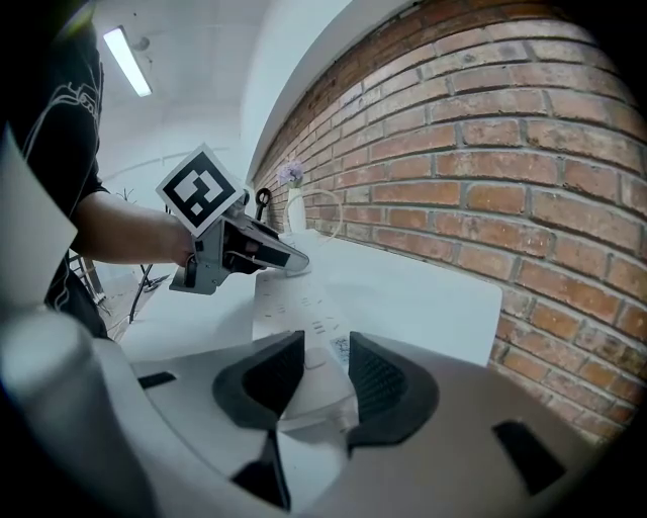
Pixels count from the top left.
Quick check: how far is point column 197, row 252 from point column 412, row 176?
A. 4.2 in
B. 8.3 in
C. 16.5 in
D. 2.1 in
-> C. 16.5 in
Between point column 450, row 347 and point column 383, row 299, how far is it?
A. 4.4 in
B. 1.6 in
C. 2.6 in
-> A. 4.4 in
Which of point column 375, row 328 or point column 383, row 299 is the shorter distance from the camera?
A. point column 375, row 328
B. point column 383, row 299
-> A. point column 375, row 328
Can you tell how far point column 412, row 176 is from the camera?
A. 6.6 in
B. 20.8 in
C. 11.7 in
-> C. 11.7 in
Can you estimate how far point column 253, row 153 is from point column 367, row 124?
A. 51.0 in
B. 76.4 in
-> A. 51.0 in
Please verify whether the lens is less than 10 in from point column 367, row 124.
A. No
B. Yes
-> A. No
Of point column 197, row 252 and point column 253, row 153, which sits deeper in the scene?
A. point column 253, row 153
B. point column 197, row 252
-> A. point column 253, row 153
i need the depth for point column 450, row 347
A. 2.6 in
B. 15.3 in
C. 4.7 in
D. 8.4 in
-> C. 4.7 in
